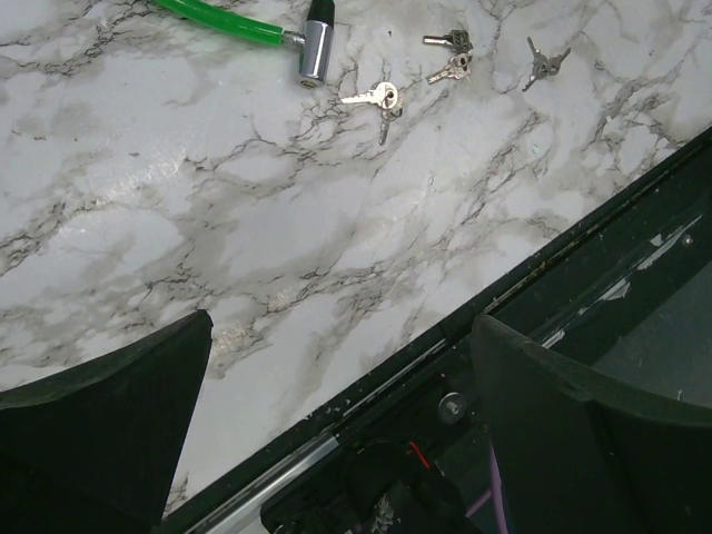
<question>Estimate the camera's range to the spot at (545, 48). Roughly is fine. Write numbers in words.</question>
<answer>Fifteen inches</answer>
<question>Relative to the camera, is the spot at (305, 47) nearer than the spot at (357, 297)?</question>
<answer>Yes</answer>
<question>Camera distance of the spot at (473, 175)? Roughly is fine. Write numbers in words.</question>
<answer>Fifteen inches</answer>
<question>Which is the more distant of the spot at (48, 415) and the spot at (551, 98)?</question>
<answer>The spot at (551, 98)</answer>
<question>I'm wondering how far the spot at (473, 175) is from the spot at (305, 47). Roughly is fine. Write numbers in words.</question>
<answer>Seven inches</answer>
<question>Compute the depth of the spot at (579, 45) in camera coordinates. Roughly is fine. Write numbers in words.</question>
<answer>Sixteen inches</answer>
